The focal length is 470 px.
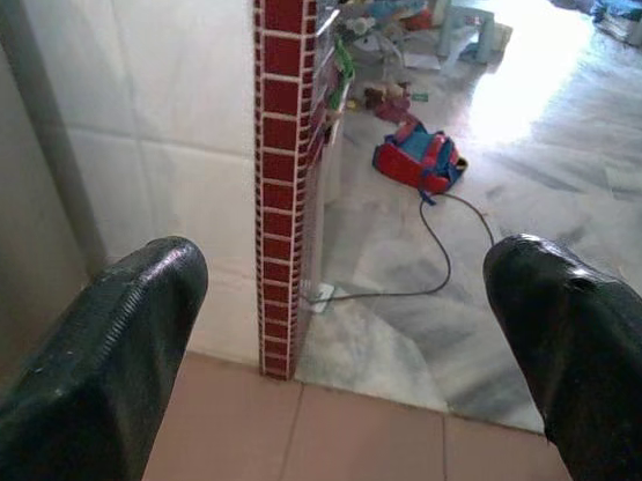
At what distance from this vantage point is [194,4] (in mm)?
543

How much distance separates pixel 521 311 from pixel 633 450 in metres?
0.031

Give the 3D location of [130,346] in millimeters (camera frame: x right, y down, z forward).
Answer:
(-27, 15, 67)

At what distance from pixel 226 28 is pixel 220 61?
0.042 metres

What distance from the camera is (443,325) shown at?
1083mm

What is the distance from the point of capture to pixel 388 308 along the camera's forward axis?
3.647 ft

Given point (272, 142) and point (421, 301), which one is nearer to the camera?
point (272, 142)

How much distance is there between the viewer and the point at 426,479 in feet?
2.763

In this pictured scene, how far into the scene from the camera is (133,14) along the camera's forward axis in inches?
22.25

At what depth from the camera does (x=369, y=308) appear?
3.636 ft

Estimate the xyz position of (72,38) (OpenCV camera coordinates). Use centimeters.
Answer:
(-31.4, -25.5, 59.4)

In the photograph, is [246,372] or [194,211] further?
[246,372]

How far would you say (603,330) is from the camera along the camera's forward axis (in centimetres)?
6.7

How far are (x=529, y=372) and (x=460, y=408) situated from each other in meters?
0.936

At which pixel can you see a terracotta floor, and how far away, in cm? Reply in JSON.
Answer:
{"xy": [363, 458], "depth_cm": 86.1}

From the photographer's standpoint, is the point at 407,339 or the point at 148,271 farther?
the point at 407,339

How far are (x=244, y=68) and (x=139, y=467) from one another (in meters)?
0.557

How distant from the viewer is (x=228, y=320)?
2.918 feet
